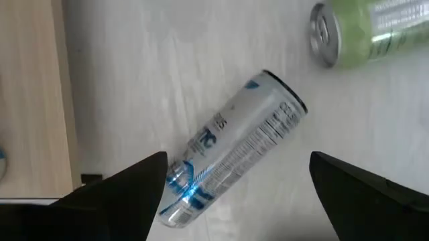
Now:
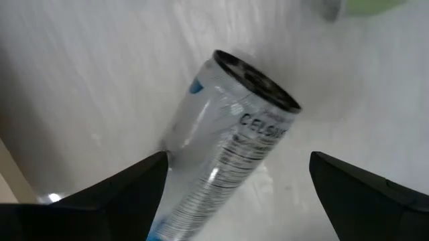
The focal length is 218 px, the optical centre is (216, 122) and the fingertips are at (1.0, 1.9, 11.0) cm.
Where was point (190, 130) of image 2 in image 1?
[244, 109]
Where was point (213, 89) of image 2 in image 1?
[266, 86]
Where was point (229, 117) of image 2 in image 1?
[274, 102]
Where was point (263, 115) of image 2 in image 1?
[292, 106]
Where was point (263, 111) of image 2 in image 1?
[293, 103]
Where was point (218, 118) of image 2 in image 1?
[267, 101]
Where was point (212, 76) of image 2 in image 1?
[265, 80]
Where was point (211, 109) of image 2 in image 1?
[262, 97]
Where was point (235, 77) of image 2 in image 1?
[280, 82]
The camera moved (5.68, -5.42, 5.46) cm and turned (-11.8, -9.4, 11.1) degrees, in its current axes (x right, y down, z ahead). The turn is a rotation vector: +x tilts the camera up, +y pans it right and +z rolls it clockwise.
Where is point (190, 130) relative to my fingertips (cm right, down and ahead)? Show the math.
Same point in image 1: (244, 109)
Lens distortion: small
Without the rotation = (244, 109) rotated by (11.8, 9.4, -11.1) degrees = (275, 52)
Parallax in x = 275 - 190 = 85 px
Pixels from centre = 275 - 216 = 59 px
Depth = (focal length × move right - pixels from centre × move ahead) / parallax = (218 × 5.68 - 59 × 5.46) / 85 = (1238.24 - 322.14) / 85 = 916.1 / 85 = 10.8 cm
Right of the camera = (x - centre x) × depth / focal length = (190 - 216) × 10.8 / 218 = -1.3 cm
Down from the camera = (y - centre y) × depth / focal length = (130 - 122) × 10.8 / 218 = 0.4 cm
From the fingertips = (right, down, depth) - fingertips = (-1.3, 0.4, 10.8) - (1.0, 1.9, 11.0) = (-2.3, -1.5, -0.2) cm
If I closed now, would that point be between the fingertips? maybe
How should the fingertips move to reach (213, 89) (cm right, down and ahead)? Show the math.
Same point in image 1: (266, 86)
Lens distortion: small
Without the rotation = (266, 86) rotated by (11.8, 9.4, -11.1) degrees = (296, 20)
Parallax in x = 296 - 213 = 83 px
Pixels from centre = 296 - 216 = 80 px
Depth = (focal length × move right - pixels from centre × move ahead) / parallax = (218 × 5.68 - 80 × 5.46) / 83 = (1238.24 - 436.8) / 83 = 801.44 / 83 = 9.7 cm
Right of the camera = (x - centre x) × depth / focal length = (213 - 216) × 9.7 / 218 = -0.1 cm
Down from the camera = (y - centre y) × depth / focal length = (89 - 122) × 9.7 / 218 = -1.5 cm
From the fingertips = (right, down, depth) - fingertips = (-0.1, -1.5, 9.7) - (1.0, 1.9, 11.0) = (-1.1, -3.4, -1.3) cm
If I closed now, would that point be between the fingertips? no
